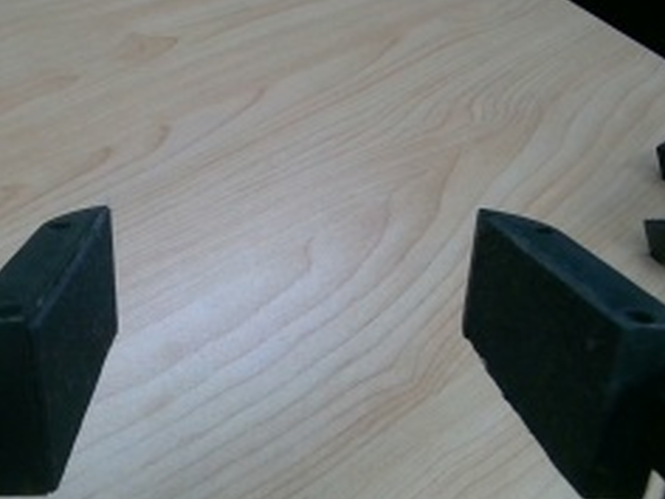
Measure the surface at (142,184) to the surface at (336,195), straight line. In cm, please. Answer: 9.4
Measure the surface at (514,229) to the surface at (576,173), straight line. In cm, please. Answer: 28.4
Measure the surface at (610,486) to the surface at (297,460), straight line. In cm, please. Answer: 15.6
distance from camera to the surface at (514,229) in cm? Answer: 9.7
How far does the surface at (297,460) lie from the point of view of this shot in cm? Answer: 22.3
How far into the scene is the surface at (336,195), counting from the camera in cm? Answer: 30.3
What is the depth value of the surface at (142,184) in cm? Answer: 27.7
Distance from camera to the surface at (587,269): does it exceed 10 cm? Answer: No
